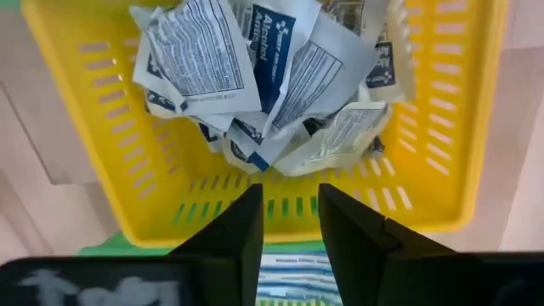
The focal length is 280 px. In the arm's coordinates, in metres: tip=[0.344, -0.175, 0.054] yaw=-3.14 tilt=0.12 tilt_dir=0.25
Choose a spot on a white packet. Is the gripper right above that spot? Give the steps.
White packet: at (333, 150)
Going straight down, the gripper lands at: (299, 171)
Error right in the picture ≈ 0.016 m
Error up in the picture ≈ 0.009 m
Picture right, in the arm's axes = (cos(yaw), sin(yaw)) = (cos(-3.14), sin(-3.14)) = (-1.000, -0.002)
Picture up, in the arm's axes = (-sin(yaw), cos(yaw)) = (0.002, -1.000)
Move = error right * picture right + error up * picture up = 0.016 * (-1.000, -0.002) + 0.009 * (0.002, -1.000) = (-0.016, -0.009) m
Goal = tip + move = (0.344, -0.175) + (-0.016, -0.009) = (0.328, -0.184) m
Length of the move = sqrt((-0.016)^2 + (-0.009)^2) = 0.018 m
Lined up (within 0.02 m)? 0.018 < 0.02, so yes
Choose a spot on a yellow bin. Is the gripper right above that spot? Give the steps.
Yellow bin: at (171, 183)
Going straight down, the gripper lands at: (299, 171)
Error right in the picture ≈ -0.072 m
Error up in the picture ≈ -0.018 m
Picture right, in the arm's axes = (cos(yaw), sin(yaw)) = (cos(-3.14), sin(-3.14)) = (-1.000, -0.002)
Picture up, in the arm's axes = (-sin(yaw), cos(yaw)) = (0.002, -1.000)
Move = error right * picture right + error up * picture up = -0.072 * (-1.000, -0.002) + (-0.018) * (0.002, -1.000) = (0.072, 0.018) m
Goal = tip + move = (0.344, -0.175) + (0.072, 0.018) = (0.416, -0.157) m
Length of the move = sqrt(0.072^2 + 0.018^2) = 0.074 m
Lined up (within 0.02 m)? 0.074 >= 0.02, so no
